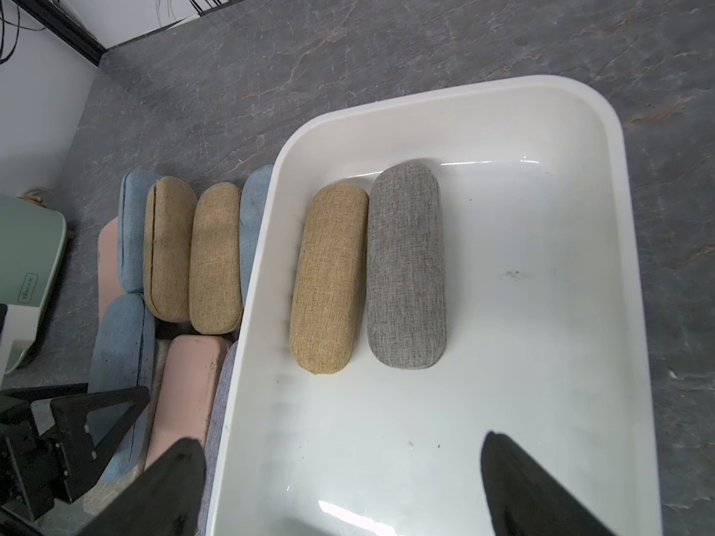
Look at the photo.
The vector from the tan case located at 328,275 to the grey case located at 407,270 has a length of 0.066 metres.
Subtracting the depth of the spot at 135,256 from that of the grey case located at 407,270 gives -0.098 metres.
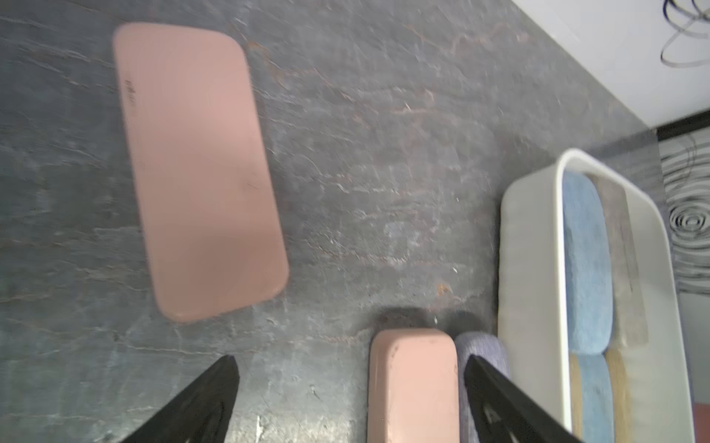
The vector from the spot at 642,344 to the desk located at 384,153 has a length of 0.314 metres.
